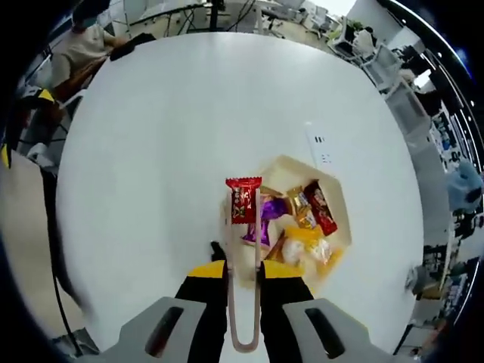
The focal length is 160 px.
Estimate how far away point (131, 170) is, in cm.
21.1
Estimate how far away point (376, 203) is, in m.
0.286
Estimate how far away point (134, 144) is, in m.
0.222
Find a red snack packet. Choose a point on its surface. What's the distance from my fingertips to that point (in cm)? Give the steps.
Where the fingertips would meet: pixel (258, 251), depth ~ 12.8 cm
Red snack packet: pixel (243, 187), depth ~ 12.7 cm
Forward = object depth - fingertip depth = 12.7 - 12.8 = -0.1 cm
Right of the fingertips ~ -1.3 cm
Down from the fingertips ~ -5.5 cm
Total distance = sqrt(forward**2 + right**2 + down**2) = sqrt((-0.1)**2 + (-1.3)**2 + (-5.5)**2) = 5.7 cm
